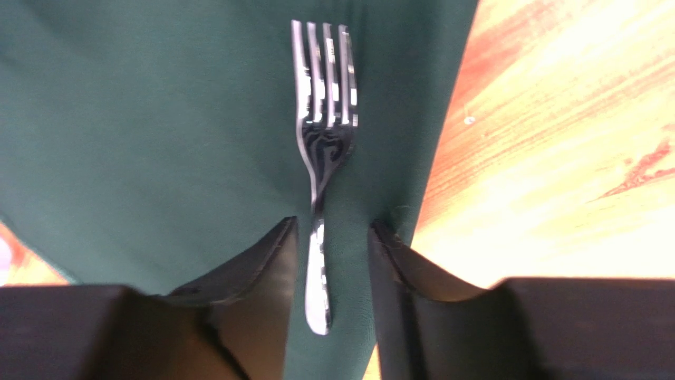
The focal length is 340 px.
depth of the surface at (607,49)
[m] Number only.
0.101
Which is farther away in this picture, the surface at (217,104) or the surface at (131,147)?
surface at (131,147)
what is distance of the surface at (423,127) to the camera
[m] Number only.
0.126
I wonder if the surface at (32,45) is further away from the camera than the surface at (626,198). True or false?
true
